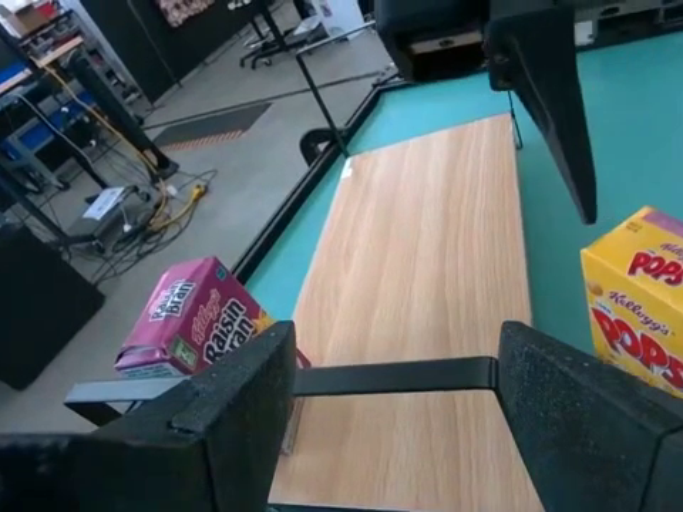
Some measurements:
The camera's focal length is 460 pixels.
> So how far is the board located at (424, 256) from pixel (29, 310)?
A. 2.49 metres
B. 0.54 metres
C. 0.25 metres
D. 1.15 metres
A.
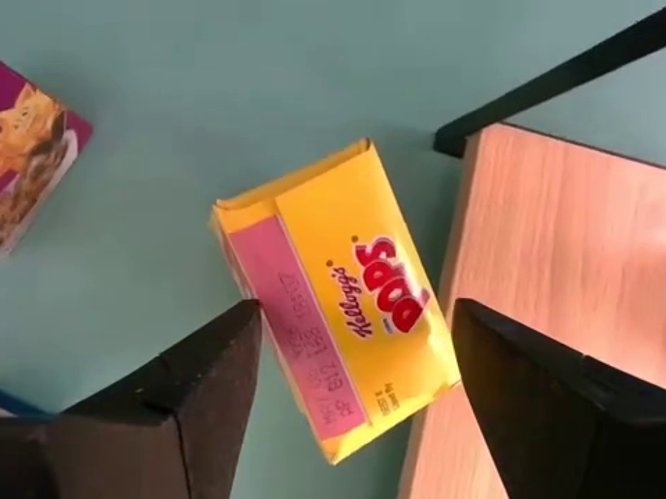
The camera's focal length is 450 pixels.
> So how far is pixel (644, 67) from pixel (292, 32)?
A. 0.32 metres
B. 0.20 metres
B.
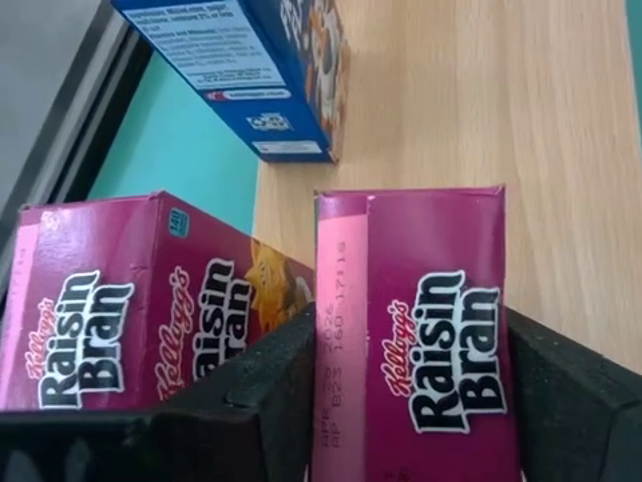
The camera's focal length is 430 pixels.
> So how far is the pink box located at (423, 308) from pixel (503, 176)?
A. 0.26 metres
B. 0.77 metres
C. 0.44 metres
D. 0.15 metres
D.
